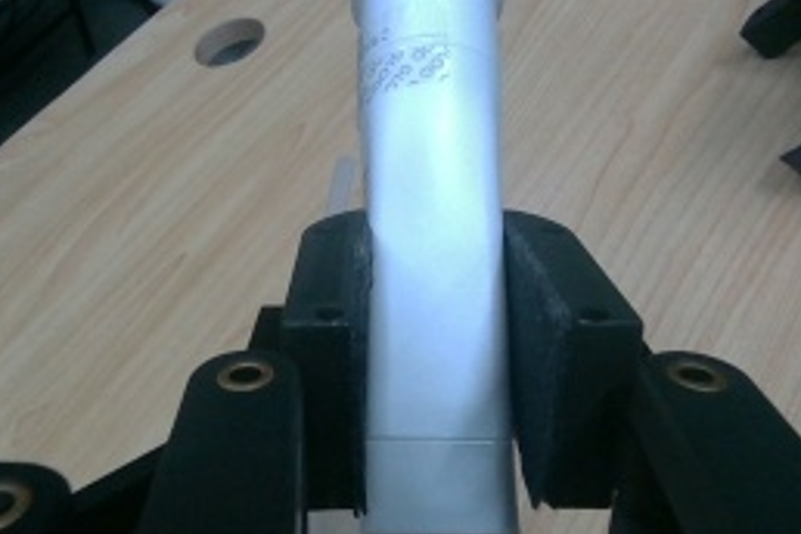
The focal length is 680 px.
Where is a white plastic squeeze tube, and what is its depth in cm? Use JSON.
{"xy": [439, 473], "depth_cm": 9.0}
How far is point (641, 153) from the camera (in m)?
0.305
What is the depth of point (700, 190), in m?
0.285
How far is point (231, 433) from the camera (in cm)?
6.5
